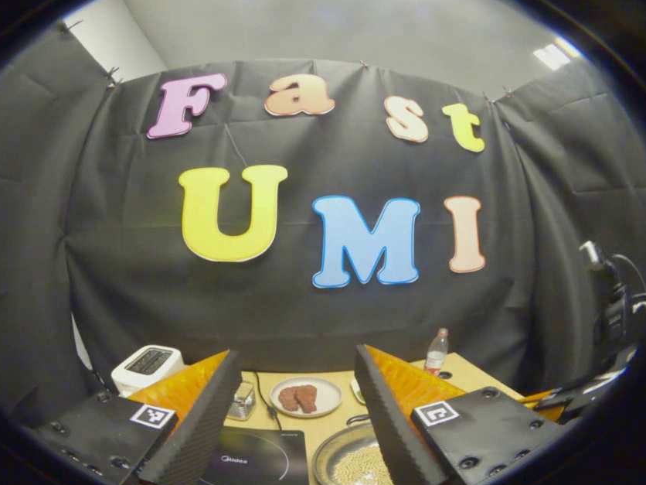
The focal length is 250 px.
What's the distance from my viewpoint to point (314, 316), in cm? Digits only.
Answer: 79.6
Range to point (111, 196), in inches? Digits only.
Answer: 25.4
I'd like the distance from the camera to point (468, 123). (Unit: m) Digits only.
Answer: 0.914
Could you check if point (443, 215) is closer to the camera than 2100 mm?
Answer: Yes.
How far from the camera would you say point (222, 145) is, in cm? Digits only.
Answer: 75.1
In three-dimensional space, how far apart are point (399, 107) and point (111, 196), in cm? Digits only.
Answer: 121.2
